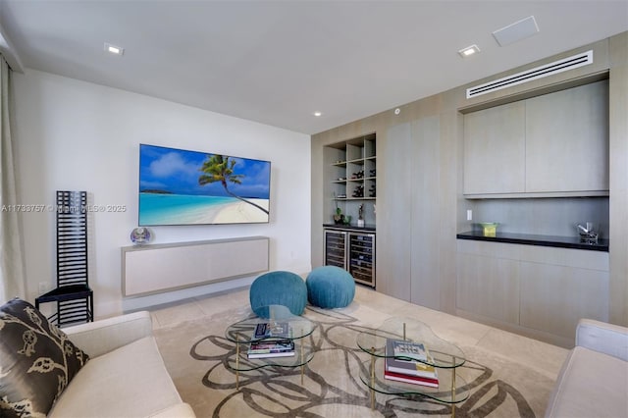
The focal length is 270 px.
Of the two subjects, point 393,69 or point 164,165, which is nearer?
point 393,69

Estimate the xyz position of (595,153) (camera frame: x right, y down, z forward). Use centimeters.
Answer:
(256, -50, 242)

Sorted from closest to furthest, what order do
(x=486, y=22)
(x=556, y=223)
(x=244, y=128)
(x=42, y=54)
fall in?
1. (x=486, y=22)
2. (x=42, y=54)
3. (x=556, y=223)
4. (x=244, y=128)

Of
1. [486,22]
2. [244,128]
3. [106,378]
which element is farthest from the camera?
[244,128]

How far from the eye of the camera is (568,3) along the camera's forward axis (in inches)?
70.4

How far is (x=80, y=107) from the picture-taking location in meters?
2.89

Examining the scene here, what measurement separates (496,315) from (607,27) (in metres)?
2.62

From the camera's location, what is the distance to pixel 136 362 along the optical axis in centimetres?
136

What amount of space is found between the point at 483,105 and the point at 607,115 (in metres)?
0.99

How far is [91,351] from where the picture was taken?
1.51 m

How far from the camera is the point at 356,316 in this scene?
3.04 metres

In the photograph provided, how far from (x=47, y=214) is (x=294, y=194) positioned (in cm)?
320

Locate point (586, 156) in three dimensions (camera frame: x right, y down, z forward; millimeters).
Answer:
(2517, -485, 2463)

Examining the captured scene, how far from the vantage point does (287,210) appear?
4.73 metres

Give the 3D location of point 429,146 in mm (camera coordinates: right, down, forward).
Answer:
(1434, -775, 3314)

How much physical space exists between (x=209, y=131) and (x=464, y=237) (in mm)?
3601

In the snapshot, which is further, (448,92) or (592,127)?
(448,92)

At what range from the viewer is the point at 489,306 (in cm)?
281

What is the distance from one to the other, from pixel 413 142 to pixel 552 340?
247 centimetres

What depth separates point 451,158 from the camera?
10.3 feet

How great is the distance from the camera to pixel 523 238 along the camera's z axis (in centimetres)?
265

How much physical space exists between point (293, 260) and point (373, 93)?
3.01m

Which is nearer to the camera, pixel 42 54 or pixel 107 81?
pixel 42 54
